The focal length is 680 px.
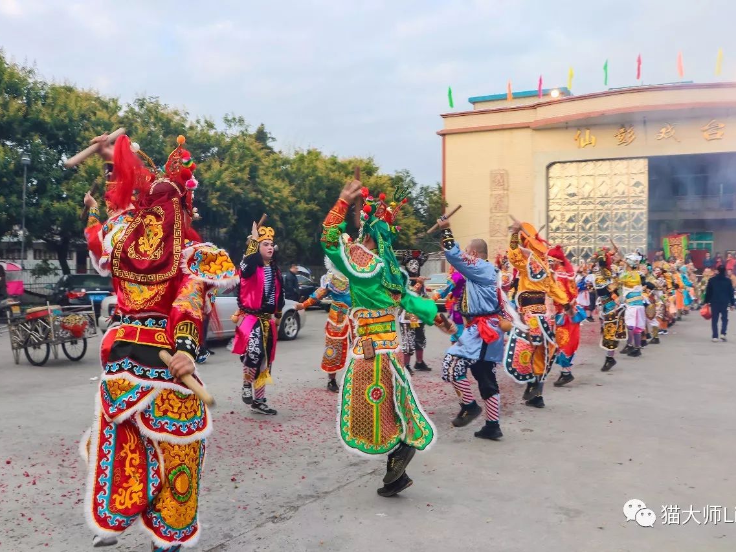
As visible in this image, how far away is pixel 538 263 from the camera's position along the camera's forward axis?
28.0 feet

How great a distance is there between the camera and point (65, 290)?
19.3m

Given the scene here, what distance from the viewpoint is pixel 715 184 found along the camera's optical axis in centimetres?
3591

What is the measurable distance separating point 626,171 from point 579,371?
22.2 metres

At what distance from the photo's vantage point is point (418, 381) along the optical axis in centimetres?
1013

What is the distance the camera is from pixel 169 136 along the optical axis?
24.5 m

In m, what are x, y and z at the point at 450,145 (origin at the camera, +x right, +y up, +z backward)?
(4.14, 6.55, -34.15)

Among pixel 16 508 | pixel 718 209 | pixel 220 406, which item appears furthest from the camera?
pixel 718 209

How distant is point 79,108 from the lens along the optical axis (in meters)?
21.0

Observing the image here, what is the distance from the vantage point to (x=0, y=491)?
16.3 feet

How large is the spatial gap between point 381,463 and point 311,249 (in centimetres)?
2616

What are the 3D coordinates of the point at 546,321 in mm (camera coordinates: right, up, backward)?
(2279, -577, -8642)

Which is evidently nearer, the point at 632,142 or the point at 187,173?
the point at 187,173

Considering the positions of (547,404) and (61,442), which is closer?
(61,442)

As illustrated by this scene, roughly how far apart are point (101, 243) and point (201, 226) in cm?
2249

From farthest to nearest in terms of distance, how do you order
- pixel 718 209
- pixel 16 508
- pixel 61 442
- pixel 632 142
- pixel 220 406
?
pixel 718 209 > pixel 632 142 > pixel 220 406 > pixel 61 442 > pixel 16 508

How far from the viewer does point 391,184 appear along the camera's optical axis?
3255 cm

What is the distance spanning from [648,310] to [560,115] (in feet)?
60.5

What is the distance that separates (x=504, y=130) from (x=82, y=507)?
3077cm

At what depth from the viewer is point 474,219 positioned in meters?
33.5

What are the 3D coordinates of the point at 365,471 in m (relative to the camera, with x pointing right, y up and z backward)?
(-0.02, -1.60, -5.57)

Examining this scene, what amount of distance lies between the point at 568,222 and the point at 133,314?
30863 mm

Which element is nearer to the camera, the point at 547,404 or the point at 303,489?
the point at 303,489
